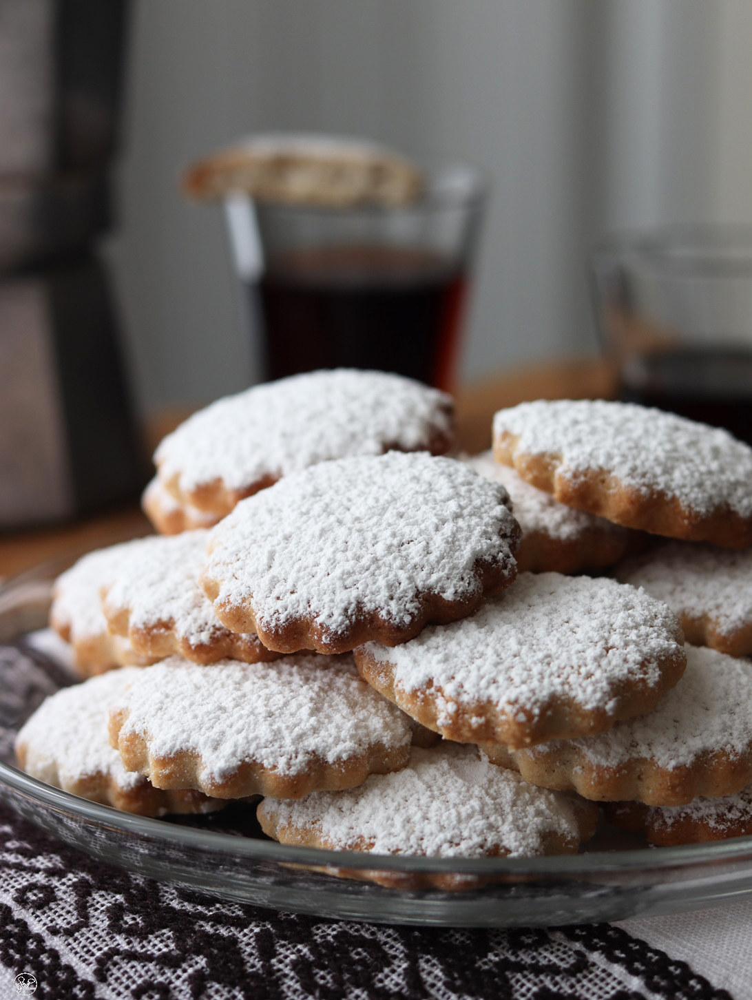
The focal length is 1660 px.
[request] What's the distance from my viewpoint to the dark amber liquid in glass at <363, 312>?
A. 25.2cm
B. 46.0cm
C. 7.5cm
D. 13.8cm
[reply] B.
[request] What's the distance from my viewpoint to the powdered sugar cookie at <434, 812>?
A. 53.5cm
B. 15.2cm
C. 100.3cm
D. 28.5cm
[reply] D.
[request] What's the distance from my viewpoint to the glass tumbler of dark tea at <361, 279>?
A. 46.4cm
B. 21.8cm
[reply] A.
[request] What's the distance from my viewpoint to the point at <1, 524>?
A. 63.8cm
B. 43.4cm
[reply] B.
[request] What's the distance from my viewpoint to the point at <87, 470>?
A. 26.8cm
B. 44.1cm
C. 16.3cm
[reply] B.
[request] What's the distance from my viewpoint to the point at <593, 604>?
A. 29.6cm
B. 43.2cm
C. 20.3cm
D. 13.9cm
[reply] A.
